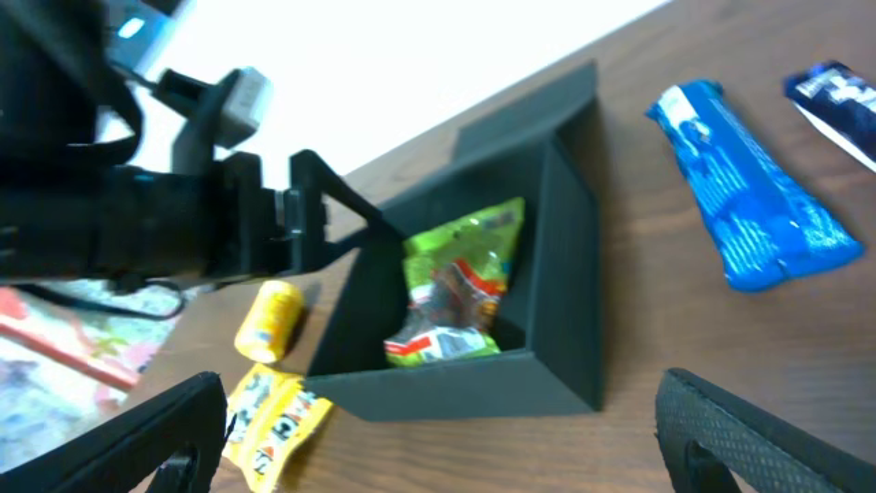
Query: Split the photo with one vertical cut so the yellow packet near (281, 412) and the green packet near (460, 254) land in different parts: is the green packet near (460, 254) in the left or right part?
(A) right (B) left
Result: A
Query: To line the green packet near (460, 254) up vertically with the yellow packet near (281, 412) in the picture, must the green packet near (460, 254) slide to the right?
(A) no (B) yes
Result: A
